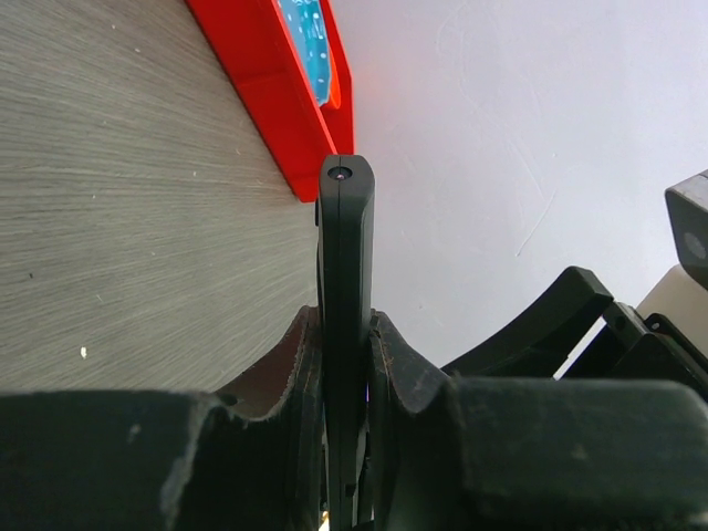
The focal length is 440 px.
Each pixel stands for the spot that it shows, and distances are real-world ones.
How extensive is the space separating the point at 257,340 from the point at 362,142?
1.461 ft

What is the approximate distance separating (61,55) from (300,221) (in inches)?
14.79

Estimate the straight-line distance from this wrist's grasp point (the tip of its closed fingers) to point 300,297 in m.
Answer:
0.401

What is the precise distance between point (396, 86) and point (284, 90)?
343 millimetres

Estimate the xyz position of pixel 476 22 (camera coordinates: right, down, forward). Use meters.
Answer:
(0.191, -0.386, 0.678)

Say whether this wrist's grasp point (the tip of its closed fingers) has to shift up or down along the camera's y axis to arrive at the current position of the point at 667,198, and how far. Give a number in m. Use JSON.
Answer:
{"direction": "up", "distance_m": 0.041}

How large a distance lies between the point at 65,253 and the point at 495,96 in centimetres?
65.8

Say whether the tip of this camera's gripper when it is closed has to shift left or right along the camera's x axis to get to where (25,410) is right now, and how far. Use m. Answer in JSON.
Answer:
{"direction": "left", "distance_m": 0.022}

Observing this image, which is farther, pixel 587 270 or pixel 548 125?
pixel 548 125

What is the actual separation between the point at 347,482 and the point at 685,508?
0.404 ft

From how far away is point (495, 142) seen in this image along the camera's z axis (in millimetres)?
699

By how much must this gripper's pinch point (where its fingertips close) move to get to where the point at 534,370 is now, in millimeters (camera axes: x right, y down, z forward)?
(80, 25, 35)

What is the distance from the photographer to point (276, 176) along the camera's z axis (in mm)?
522

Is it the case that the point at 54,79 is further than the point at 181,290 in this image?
No

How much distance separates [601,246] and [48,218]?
0.729m

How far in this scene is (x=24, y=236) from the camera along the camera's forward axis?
0.628 feet

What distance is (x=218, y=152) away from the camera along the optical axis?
1.260 ft

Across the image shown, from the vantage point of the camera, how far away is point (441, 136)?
713mm

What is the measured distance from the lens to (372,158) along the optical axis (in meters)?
0.737

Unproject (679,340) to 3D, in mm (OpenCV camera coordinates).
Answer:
(116, 26, 153)

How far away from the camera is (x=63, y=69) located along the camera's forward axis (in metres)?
0.226

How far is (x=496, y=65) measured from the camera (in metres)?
0.683

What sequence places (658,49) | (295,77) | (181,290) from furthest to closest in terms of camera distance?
(658,49)
(295,77)
(181,290)

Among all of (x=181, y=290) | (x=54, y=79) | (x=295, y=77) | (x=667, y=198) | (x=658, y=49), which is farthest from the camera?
(x=658, y=49)

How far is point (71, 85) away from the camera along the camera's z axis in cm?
23.0

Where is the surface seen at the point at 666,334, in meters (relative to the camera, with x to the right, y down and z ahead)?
(0.115, 0.025, 0.158)

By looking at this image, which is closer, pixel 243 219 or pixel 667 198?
pixel 667 198
